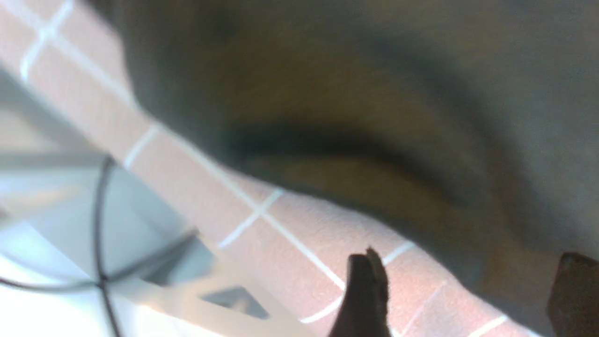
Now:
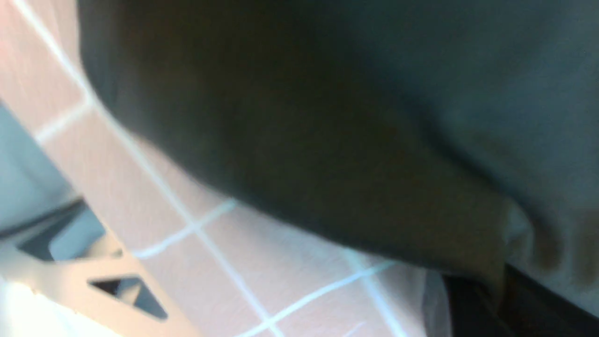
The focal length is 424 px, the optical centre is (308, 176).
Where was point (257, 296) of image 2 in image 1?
[329, 268]
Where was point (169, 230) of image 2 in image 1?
[238, 217]
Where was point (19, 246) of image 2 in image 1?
[143, 278]
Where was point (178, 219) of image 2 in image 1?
[244, 207]
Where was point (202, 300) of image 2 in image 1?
[281, 280]
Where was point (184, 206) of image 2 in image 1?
[245, 192]
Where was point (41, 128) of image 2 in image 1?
[122, 149]
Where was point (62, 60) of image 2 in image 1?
[125, 88]
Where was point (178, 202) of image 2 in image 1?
[239, 190]
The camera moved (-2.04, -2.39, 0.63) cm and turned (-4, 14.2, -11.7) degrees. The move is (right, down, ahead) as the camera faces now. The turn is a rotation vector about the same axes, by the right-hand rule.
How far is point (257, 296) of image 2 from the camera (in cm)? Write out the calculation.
Same point in image 1: (329, 268)
Lens distortion: small
Corrected for the turn = (329, 268) rotated by (4, -14.2, 11.7) degrees = (207, 231)
Parallax in y = 231 − 296 = -65 px
Pixels from centre = 231 − 176 = 55 px
Depth = (focal length × move down − pixels from centre × move ahead) / parallax = (424 × (-2.39) − 55 × 0.63) / (-65) = (-1013.36 − 34.65) / (-65) = -1048.01 / (-65) = 16.1 cm
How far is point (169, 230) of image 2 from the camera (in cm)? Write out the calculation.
Same point in image 1: (238, 217)
Lens distortion: small
Corrected for the turn = (238, 217) rotated by (4, -14.2, 11.7) degrees = (120, 162)
Parallax in y = 162 − 230 = -68 px
Pixels from centre = 162 − 176 = -14 px
Depth = (focal length × move down − pixels from centre × move ahead) / parallax = (424 × (-2.39) − (-14) × 0.63) / (-68) = (-1013.36 − (-8.82)) / (-68) = -1004.54 / (-68) = 14.8 cm
